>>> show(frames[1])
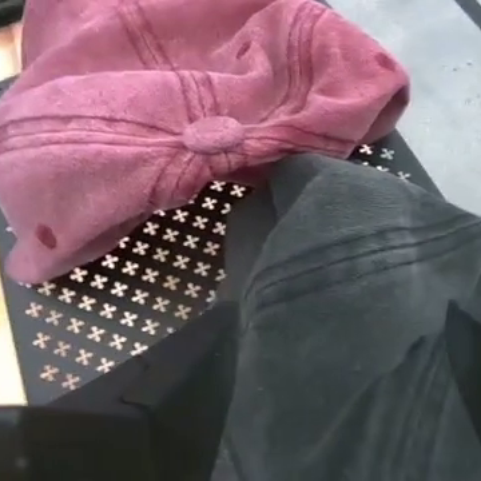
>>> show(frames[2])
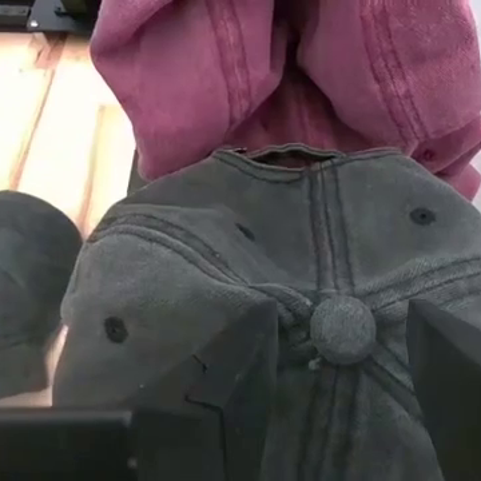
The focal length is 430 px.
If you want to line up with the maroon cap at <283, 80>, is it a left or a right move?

From what I can see, left.

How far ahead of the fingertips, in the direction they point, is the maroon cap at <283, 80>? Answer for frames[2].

About 139mm, forward only.

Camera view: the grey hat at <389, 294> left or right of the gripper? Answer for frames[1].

Right, that's it.

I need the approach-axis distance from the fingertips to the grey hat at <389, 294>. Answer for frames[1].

Something like 27mm.

